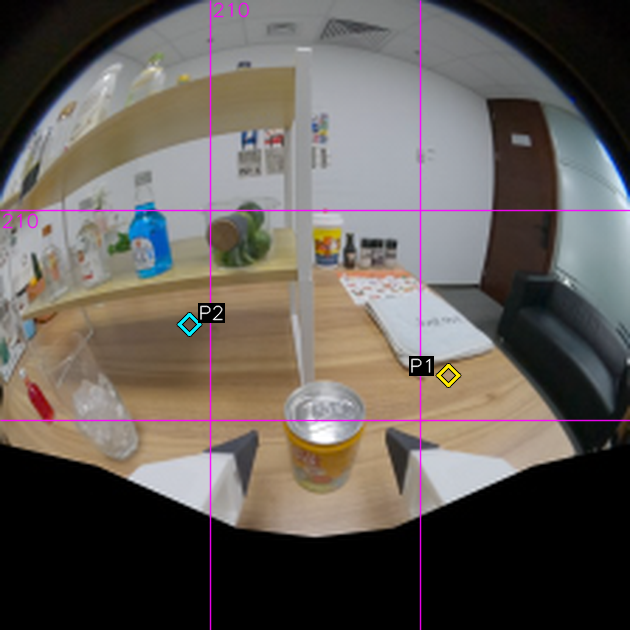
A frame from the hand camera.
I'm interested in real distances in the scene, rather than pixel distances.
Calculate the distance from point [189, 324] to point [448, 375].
around 17.3 inches

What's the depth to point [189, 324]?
around 16.3 inches

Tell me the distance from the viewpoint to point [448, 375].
around 11.8 inches

